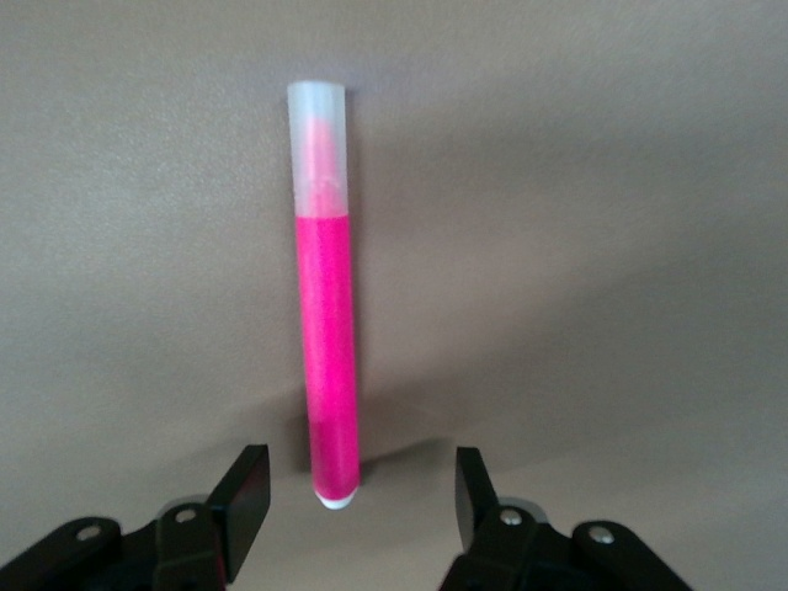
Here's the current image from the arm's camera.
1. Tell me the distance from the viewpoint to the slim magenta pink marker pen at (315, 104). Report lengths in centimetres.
I'd say 12.6 cm.
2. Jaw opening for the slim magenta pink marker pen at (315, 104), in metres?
Just about 0.015 m.
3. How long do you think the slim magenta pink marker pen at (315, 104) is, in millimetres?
I'd guess 131 mm.
